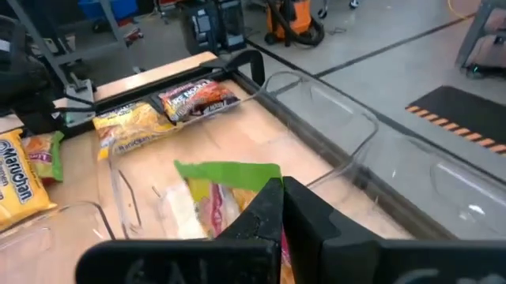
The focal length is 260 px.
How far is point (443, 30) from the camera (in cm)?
258.9
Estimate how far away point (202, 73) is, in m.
0.58
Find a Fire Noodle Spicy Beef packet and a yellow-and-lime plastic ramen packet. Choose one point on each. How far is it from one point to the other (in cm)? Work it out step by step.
Fire Noodle Spicy Beef packet: at (198, 98), depth ≈ 45.1 cm
Yellow-and-lime plastic ramen packet: at (130, 125), depth ≈ 42.0 cm
Gap in the image plane ≈ 11.6 cm
Depth gap = 45.1 − 42.0 = 3.1 cm
Straight-line distance = √(gap in the image plane² + depth gap²) = √(11.6² + 3.1²) = 12.0 cm
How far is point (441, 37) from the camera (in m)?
2.48
